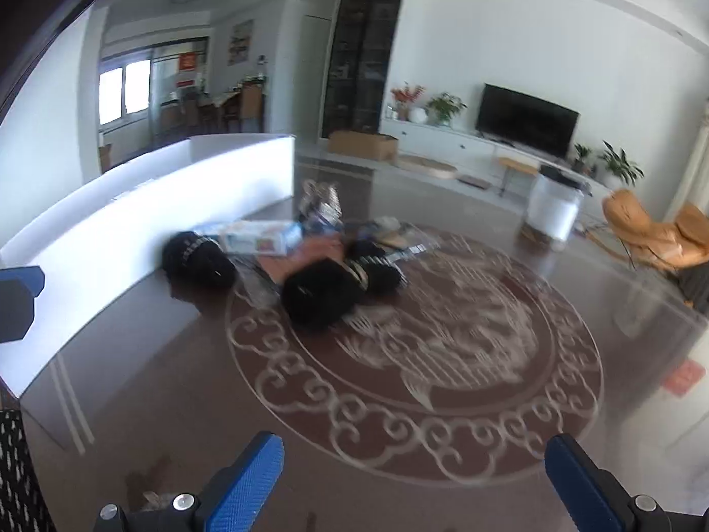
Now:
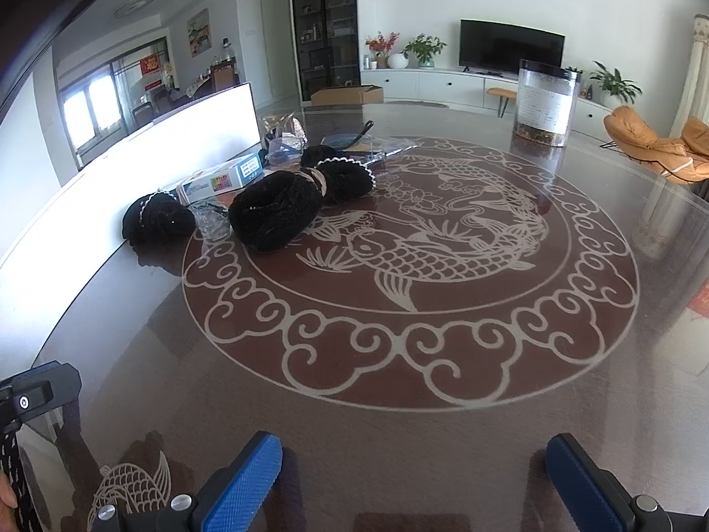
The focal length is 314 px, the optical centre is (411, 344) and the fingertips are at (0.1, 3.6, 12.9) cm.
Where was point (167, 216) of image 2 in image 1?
[212, 265]
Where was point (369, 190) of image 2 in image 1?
[397, 287]
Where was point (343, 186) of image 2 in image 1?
[379, 285]
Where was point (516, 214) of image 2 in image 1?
[513, 328]
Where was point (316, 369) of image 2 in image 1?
[358, 446]
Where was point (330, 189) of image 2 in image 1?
[370, 287]
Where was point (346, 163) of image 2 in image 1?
[386, 267]
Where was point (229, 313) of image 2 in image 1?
[281, 384]
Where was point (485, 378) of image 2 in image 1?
[478, 464]
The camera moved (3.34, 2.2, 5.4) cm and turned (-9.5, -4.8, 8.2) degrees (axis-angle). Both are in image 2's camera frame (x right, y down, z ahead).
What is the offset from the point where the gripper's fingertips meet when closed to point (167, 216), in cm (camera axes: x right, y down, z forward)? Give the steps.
Match in image 1: (212, 265)
Lens distortion: too large to triangulate
Estimated depth ~ 19.0 cm
Right of the camera ~ -20.8 cm
Down from the camera ~ -10.9 cm
From the fingertips = (right, down, depth) - fingertips = (-20.8, -10.9, 19.0) - (0.1, 3.6, 12.9) = (-20.9, -14.5, 6.1) cm
If I closed now, would that point be between the fingertips? no
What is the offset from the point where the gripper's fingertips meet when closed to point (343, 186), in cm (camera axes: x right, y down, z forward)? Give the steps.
Match in image 1: (379, 285)
Lens distortion: too large to triangulate
Estimated depth ~ 20.1 cm
Right of the camera ~ -4.9 cm
Down from the camera ~ -11.3 cm
From the fingertips = (right, down, depth) - fingertips = (-4.9, -11.3, 20.1) - (0.1, 3.6, 12.9) = (-5.0, -14.9, 7.2) cm
If I closed now, would that point be between the fingertips? no
